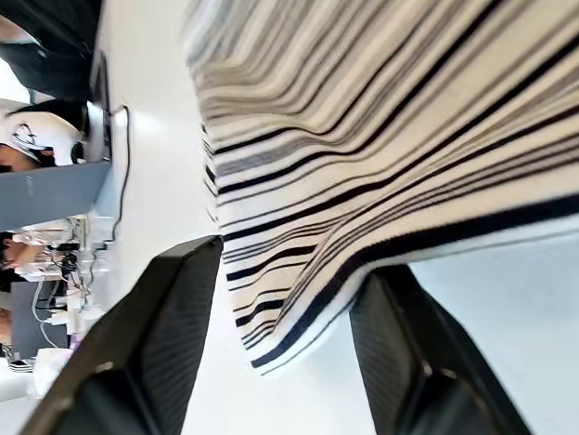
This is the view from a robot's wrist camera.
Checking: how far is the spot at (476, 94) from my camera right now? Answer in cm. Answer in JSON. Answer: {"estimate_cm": 8.7}
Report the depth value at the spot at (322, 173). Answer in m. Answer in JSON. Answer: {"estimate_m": 0.114}
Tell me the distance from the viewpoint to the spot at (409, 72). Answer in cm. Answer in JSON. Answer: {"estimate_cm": 10.2}
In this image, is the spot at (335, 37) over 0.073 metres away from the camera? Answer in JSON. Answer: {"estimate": true}
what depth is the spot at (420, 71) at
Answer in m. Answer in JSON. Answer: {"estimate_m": 0.101}
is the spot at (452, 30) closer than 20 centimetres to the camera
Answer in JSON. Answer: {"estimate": true}
